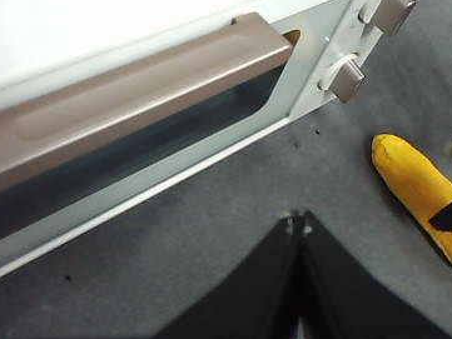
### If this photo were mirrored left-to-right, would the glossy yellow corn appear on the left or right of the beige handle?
Left

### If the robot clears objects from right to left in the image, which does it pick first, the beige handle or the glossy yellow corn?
The glossy yellow corn

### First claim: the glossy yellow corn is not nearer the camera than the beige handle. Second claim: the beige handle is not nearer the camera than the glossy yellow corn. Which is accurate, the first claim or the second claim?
The first claim

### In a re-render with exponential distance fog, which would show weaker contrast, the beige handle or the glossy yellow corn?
The glossy yellow corn

